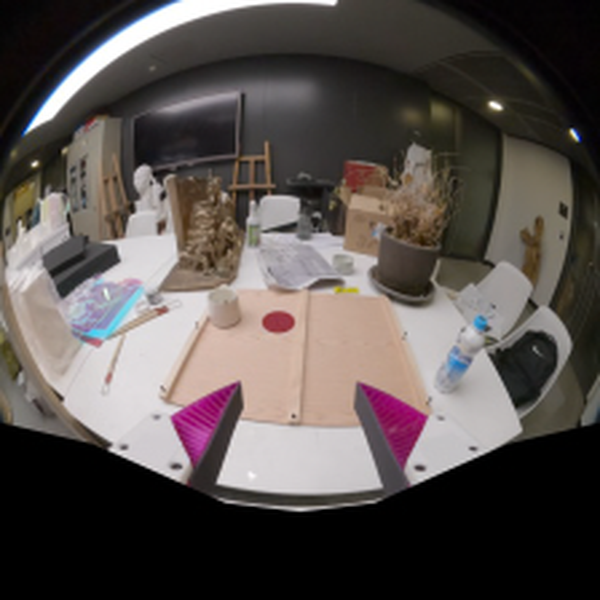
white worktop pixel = (140, 387)
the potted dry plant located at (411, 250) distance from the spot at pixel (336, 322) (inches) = 12.8
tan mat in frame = YES
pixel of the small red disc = (279, 322)
